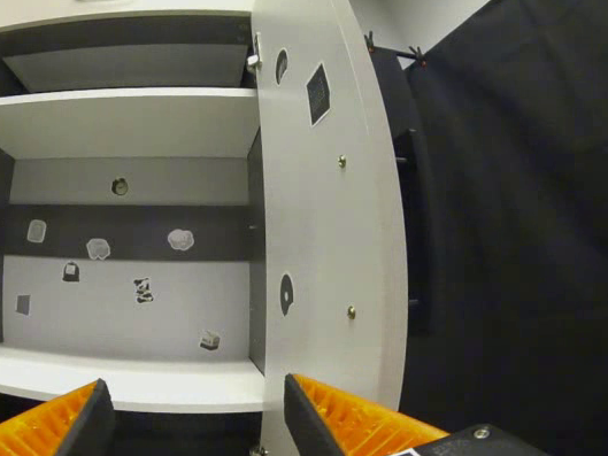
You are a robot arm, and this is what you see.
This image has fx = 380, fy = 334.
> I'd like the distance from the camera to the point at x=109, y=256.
24.8 inches
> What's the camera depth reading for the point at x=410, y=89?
45.4 inches
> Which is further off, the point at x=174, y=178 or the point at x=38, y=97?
The point at x=174, y=178
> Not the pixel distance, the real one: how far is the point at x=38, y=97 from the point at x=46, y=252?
14.5 inches
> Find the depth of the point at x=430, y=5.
57.2 inches
